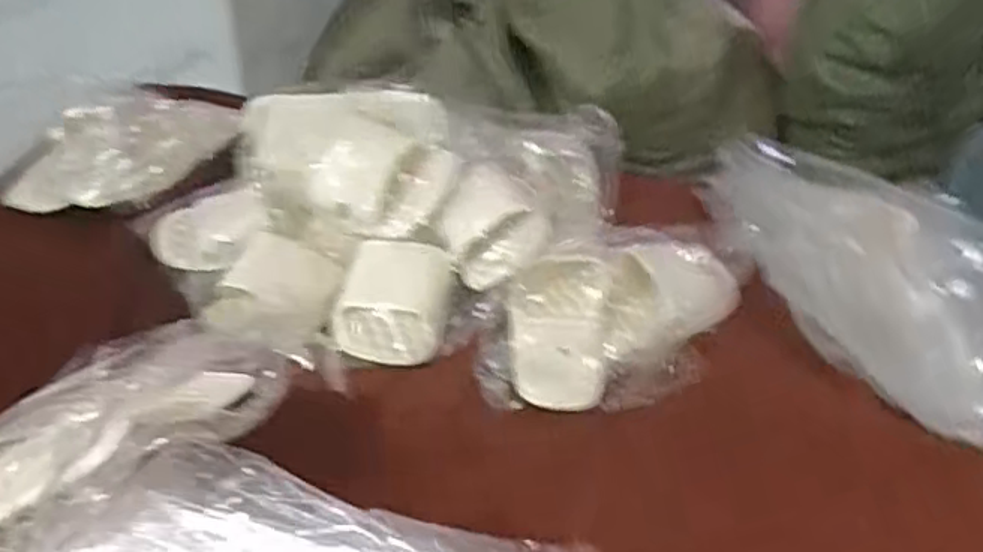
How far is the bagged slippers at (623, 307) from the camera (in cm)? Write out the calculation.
Endpoints: (493, 312), (734, 310)
Physical size ≈ 23.2 cm
Size in pixels = √((734 - 493)² + (312 - 310)²) = 241 px
Focal length ≈ 840 px
Depth = focal length · physical size / size in pixels = 840 · 23.2 / 241 = 80.9 cm
